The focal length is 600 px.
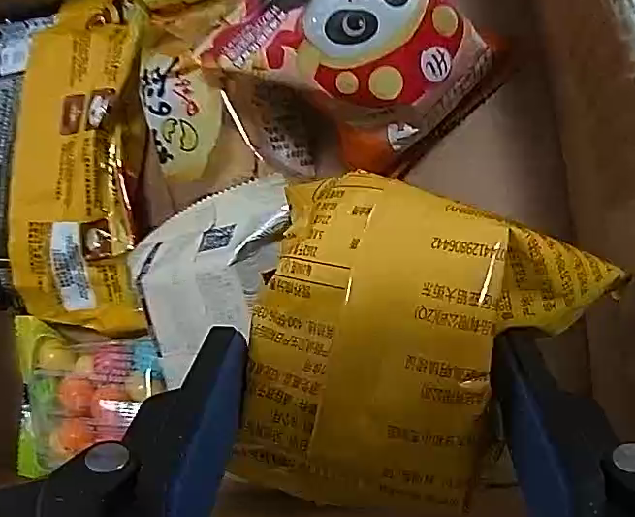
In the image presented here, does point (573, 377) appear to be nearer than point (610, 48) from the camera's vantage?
No

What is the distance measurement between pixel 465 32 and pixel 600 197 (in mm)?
68

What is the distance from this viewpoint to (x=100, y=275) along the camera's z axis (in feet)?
0.763

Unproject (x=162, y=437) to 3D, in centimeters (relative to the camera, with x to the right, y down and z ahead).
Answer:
(-2.4, 2.8, 8.6)

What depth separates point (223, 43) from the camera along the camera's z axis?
0.175 m

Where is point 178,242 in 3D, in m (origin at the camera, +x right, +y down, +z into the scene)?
(-0.046, -0.005, 0.197)

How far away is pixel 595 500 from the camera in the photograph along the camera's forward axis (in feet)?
0.231

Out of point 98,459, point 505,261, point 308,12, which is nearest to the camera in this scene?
point 98,459

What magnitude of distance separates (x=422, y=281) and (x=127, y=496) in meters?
0.060

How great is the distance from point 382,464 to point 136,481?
0.154 ft

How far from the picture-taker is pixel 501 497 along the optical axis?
0.172 meters

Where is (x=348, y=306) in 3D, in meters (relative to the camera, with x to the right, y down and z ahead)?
(0.005, 0.008, 0.107)

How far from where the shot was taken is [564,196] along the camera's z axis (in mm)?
193

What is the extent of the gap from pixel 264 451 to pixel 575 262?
0.069 meters

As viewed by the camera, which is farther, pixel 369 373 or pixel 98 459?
pixel 369 373

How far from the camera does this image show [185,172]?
192 millimetres

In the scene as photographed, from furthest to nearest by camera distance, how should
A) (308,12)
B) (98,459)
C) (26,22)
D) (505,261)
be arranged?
(26,22) > (308,12) > (505,261) > (98,459)

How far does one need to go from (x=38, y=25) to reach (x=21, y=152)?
6.4cm

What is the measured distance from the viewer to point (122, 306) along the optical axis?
0.236 meters

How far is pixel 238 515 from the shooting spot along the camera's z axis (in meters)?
0.194

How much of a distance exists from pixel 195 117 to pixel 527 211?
11.7cm

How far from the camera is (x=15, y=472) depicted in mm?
283

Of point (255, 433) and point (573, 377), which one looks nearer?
point (255, 433)
